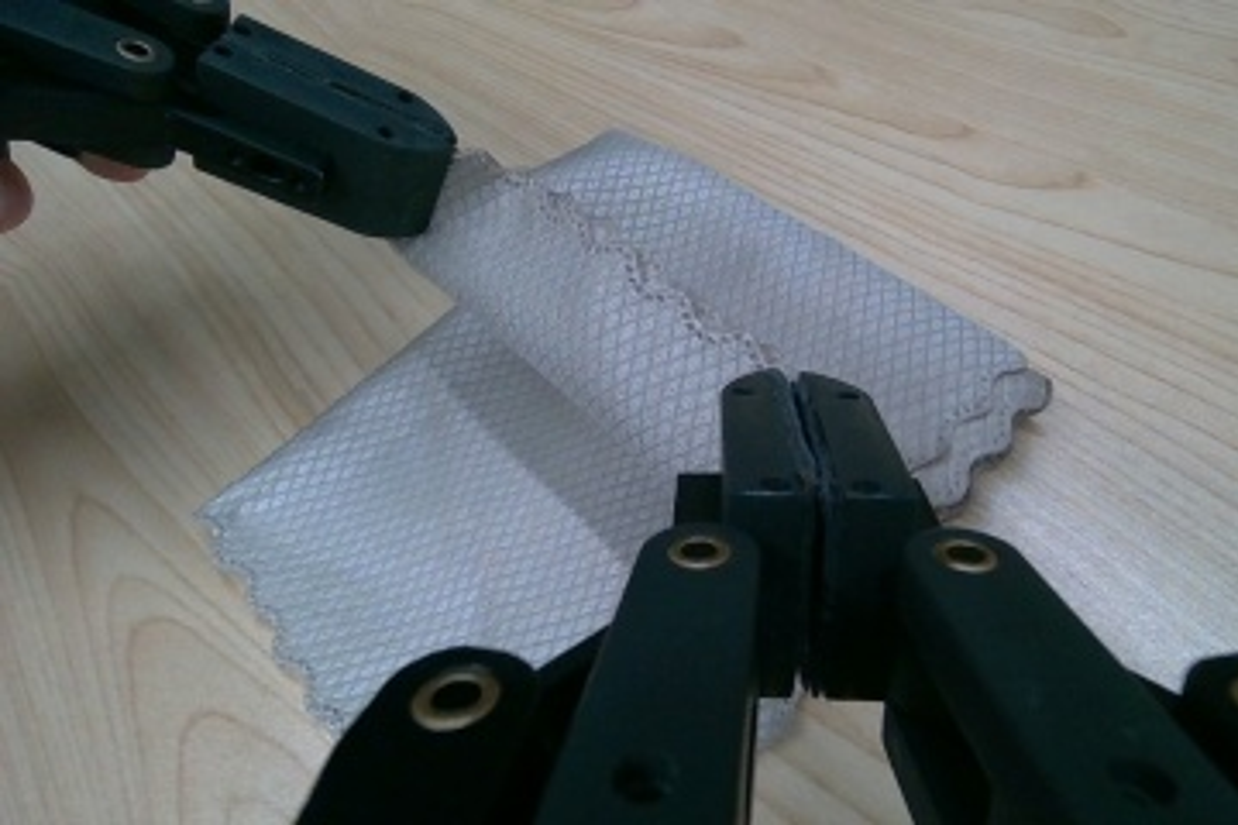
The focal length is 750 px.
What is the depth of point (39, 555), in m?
0.18
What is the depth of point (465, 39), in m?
0.27
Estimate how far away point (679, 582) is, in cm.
6.5
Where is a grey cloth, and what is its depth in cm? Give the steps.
Pixel: (438, 524)
Edges: (208, 520), (878, 268)
Size in pixels = √((878 - 208)² + (520 - 268)²) = 716 px
True size ≈ 15.8 cm
Depth = focal length × true size / size in pixels = 750 × 15.8 / 716 = 16.6 cm
